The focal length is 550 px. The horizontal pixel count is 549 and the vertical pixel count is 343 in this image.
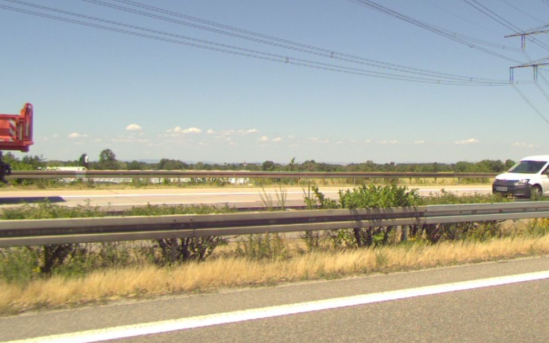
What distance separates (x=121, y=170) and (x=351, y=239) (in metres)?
17.7

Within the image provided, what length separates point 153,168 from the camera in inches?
1009

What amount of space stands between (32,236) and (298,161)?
25.8 metres

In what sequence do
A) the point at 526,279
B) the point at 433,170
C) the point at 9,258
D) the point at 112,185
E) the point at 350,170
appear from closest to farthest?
the point at 526,279
the point at 9,258
the point at 112,185
the point at 350,170
the point at 433,170

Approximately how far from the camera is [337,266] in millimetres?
7598

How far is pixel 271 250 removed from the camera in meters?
8.05

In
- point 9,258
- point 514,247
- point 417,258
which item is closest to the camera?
point 9,258

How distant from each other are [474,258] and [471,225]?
5.32ft

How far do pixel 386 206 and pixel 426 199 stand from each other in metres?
1.02

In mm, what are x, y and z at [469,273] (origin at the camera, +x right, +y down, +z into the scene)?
(2491, 1253, 6898)

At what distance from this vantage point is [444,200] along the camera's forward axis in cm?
940

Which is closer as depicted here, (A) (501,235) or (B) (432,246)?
(B) (432,246)

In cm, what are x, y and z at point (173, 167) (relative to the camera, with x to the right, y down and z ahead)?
(-463, -19, 2602)

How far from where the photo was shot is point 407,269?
282 inches

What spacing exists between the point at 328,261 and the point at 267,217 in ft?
3.53

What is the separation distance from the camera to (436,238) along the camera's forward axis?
9.11 m

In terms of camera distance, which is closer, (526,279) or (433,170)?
(526,279)

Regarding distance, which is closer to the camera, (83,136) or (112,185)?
(83,136)

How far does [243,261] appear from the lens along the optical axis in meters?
7.29

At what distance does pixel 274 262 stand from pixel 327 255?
2.86ft

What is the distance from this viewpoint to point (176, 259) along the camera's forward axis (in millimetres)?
7123

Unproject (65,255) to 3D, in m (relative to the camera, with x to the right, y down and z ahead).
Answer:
(-2.68, 1.04, 7.41)

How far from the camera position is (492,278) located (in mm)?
6669
